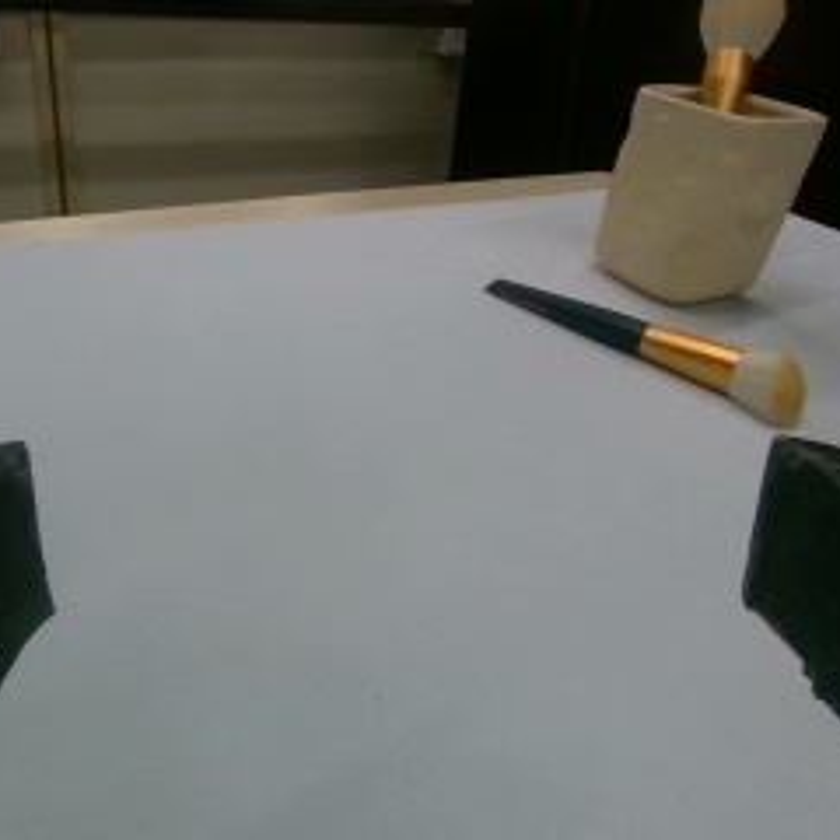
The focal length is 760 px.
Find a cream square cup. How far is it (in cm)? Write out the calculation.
Position in the image: (712, 166)
Opposite edges: (670, 302), (730, 112)
Apparent size = √((730 - 670)² + (302 - 112)²) = 199 px
True size ≈ 10.4 cm
Depth = focal length × true size / apparent size = 760 × 10.4 / 199 = 39.7 cm
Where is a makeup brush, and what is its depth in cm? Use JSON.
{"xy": [754, 376], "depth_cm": 34.4}
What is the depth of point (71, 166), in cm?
145.8
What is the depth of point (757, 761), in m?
0.198
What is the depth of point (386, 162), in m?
1.795
